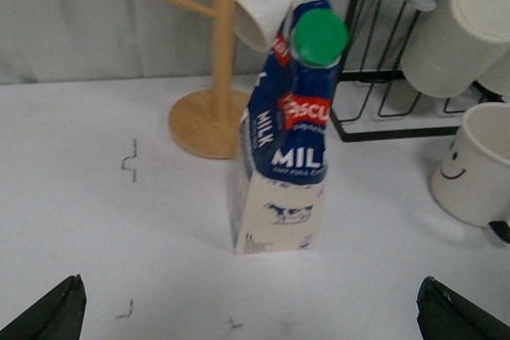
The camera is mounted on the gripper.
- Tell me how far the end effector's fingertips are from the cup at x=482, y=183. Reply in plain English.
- That's about 34.5 cm.
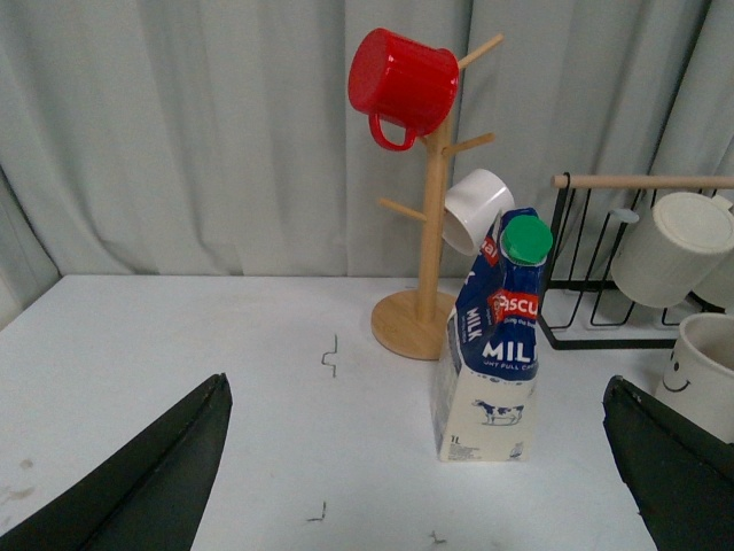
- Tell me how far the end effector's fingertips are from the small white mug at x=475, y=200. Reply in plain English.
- That's about 38.5 cm.
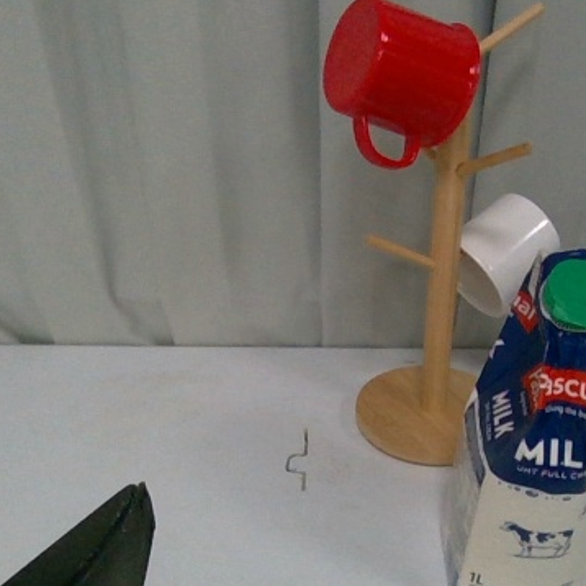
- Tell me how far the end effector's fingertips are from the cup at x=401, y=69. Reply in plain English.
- That's about 30.6 cm.
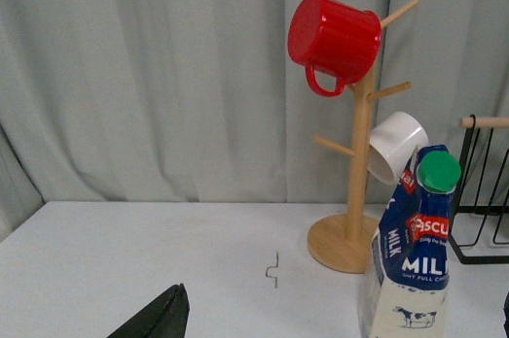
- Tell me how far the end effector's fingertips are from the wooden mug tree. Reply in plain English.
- That's about 42.8 cm.
